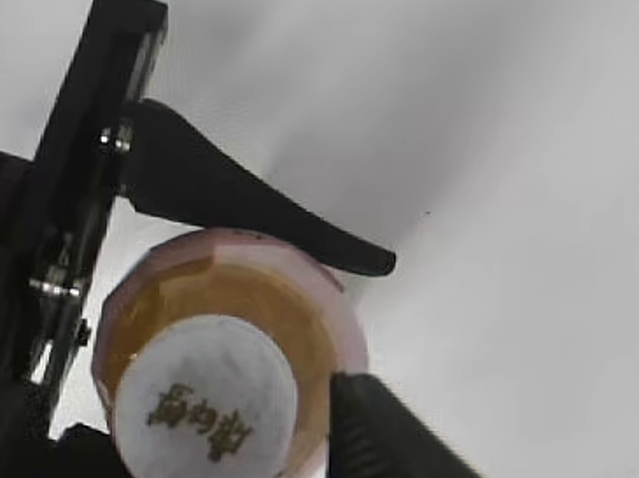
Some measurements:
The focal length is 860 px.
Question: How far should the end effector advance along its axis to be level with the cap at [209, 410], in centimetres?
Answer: 1.5 centimetres

